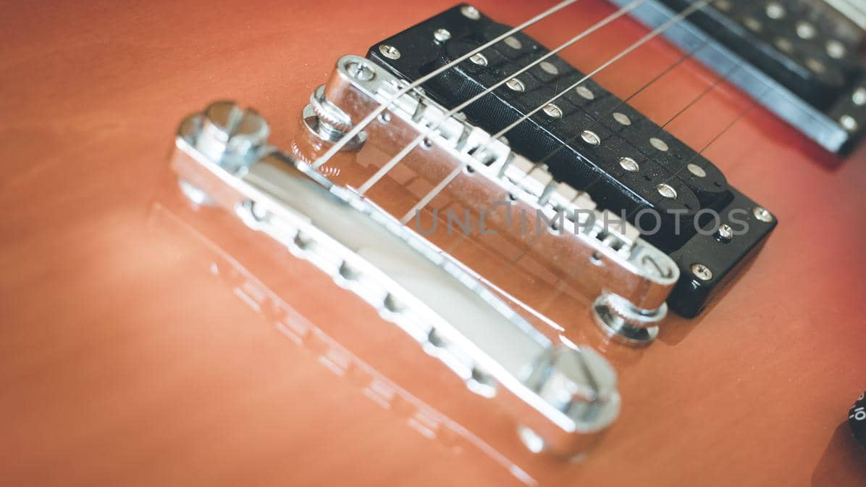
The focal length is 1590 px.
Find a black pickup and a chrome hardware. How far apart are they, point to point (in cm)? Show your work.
Black pickup: pixel (586, 144), depth ≈ 34.4 cm
Chrome hardware: pixel (397, 278), depth ≈ 29.3 cm
Difference in the image plane ≈ 4.4 cm
Depth difference = 34.4 - 29.3 = 5.1 cm
Distance = √(difference in the image plane² + depth difference²) = √(4.4² + 5.1²) = 6.7 cm
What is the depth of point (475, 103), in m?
0.342
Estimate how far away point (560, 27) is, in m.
0.397
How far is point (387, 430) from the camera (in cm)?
29.0
